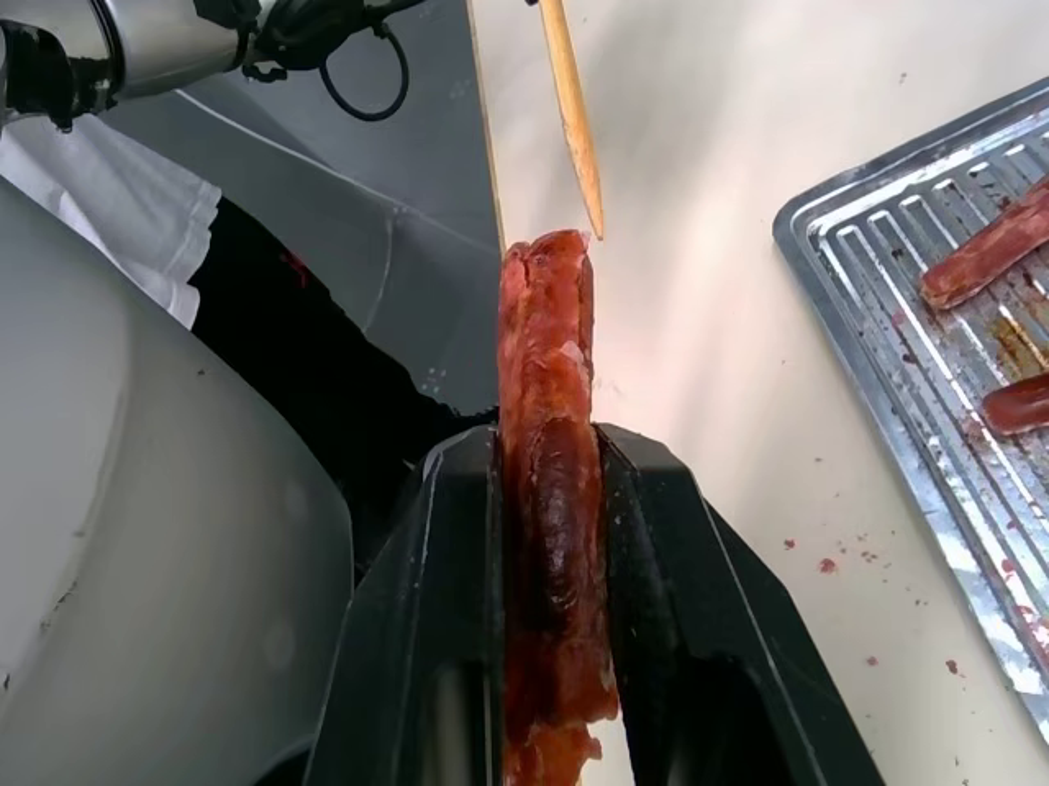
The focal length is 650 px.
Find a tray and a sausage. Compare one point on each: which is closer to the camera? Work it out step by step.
Tray: pixel (861, 236), depth ≈ 25.2 cm
Sausage: pixel (1018, 230), depth ≈ 21.3 cm
Comparison: 21.3 < 25.2
Closer: sausage
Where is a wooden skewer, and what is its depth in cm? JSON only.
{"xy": [554, 23], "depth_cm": 17.0}
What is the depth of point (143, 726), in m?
0.191
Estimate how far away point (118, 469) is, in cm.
19.9
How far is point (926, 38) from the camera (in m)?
0.276
